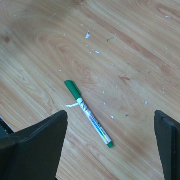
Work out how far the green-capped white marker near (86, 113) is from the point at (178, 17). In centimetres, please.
24.7 centimetres

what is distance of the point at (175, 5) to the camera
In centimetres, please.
31.6 centimetres

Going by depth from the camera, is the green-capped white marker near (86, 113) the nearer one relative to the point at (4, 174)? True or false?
false

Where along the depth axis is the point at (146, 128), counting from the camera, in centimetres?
27.8 centimetres

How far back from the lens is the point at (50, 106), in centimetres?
33.1 centimetres

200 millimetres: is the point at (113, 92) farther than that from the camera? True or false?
true

